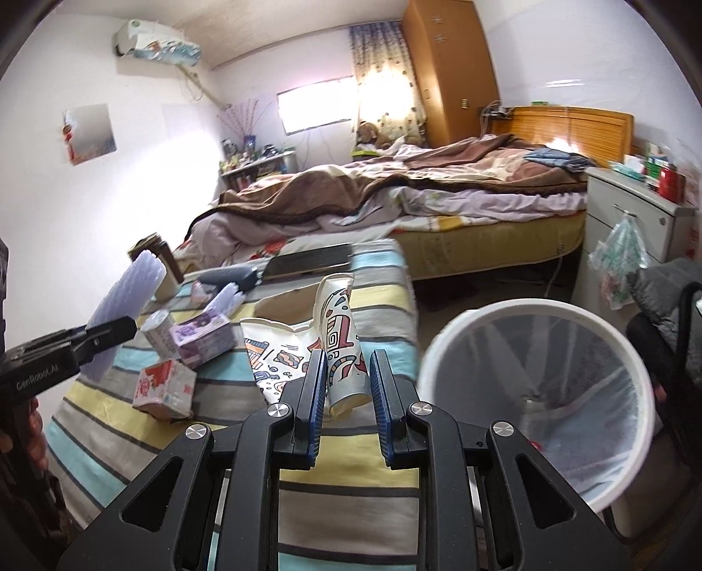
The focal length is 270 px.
Who's farther from the camera here, the red carton @ (162,387) or the flattened patterned cup @ (272,352)?
Answer:
The red carton.
Which is the closer of the two, the spot at pixel (249,114) or the patterned paper cup @ (340,334)?
Answer:
The patterned paper cup @ (340,334).
If you measured from the camera, would the spot at pixel (504,190) or the spot at pixel (163,185) be closer?
Answer:
The spot at pixel (504,190).
How far from the camera would you say the spot at pixel (306,74) is? Measure in cm.
Answer:
About 214 cm.
For my depth test, please say which of the spot at pixel (209,158) and the spot at pixel (147,199) is the farther object.
Answer:
The spot at pixel (209,158).
How far is the patterned paper cup @ (340,334) to the red carton @ (162,387)? Measure in cm.
Answer:
About 20 cm.
Work out how far the spot at pixel (384,59) is from the camera's viewpoint. Measure in cm.
Answer:
About 198 cm.
